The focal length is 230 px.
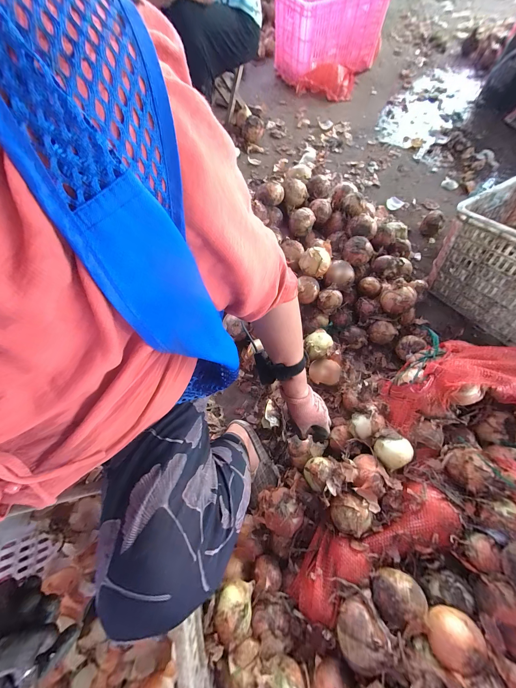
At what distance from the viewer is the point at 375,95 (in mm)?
1183

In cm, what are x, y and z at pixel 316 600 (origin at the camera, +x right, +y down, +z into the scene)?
(10.4, 45.9, 42.1)

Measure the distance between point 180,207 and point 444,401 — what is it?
610 millimetres

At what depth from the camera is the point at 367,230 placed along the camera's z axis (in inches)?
28.39

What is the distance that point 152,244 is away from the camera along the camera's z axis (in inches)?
5.23

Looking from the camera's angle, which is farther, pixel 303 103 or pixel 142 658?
pixel 303 103

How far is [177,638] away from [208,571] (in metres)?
0.20

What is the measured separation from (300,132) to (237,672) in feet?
5.80

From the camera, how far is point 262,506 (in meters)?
0.54

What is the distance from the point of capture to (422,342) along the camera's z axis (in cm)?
67.3

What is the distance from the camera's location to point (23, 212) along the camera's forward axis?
0.317 ft

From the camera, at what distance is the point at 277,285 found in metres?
0.30

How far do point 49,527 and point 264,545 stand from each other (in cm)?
43.8

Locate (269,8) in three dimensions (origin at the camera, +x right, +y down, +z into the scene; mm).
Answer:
(58, -1721, 1203)

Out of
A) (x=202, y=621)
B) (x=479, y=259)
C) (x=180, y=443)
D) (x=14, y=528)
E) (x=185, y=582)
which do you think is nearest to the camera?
(x=185, y=582)

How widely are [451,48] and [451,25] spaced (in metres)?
0.25

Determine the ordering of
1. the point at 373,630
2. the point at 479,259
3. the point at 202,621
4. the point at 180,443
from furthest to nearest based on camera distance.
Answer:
the point at 479,259
the point at 202,621
the point at 373,630
the point at 180,443

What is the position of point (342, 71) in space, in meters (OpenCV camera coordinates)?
(0.400, -1.292, 1.115)

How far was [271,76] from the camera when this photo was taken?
123.0 cm

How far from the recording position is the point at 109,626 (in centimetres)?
19.4

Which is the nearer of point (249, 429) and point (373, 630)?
point (373, 630)

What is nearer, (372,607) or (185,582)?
(185,582)

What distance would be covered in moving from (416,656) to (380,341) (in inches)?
24.25
